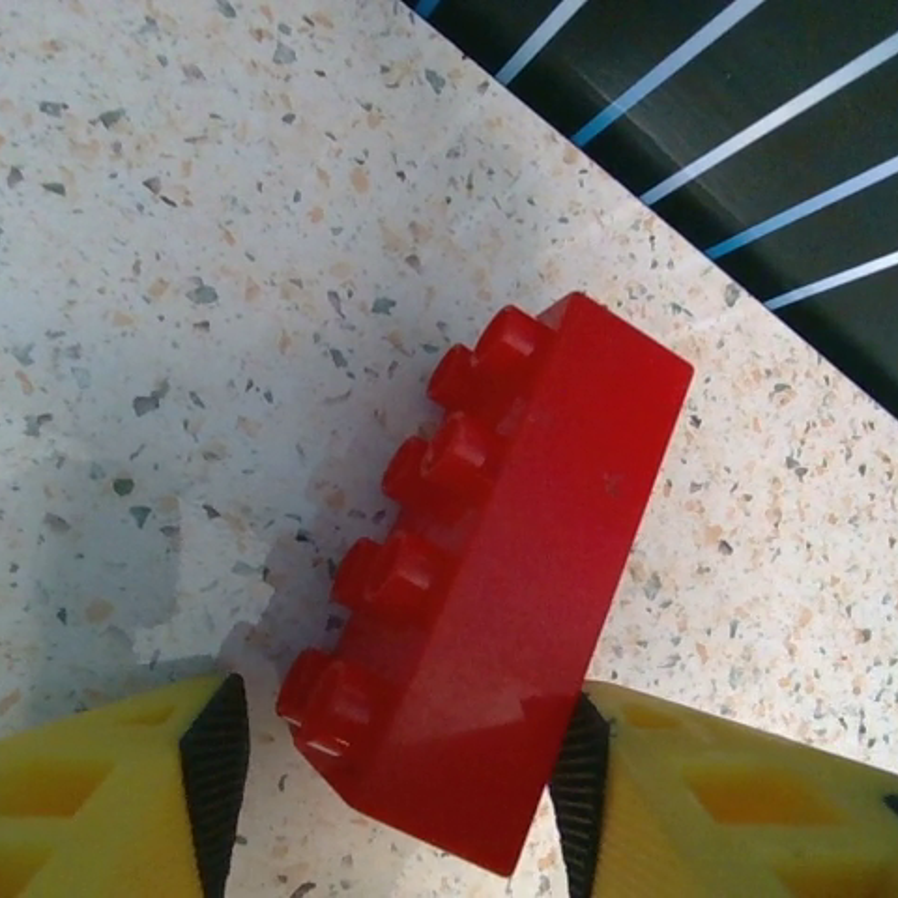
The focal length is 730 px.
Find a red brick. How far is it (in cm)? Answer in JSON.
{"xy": [509, 580], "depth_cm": 8.4}
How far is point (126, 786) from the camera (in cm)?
6.3
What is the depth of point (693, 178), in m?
0.134
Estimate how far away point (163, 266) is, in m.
0.100
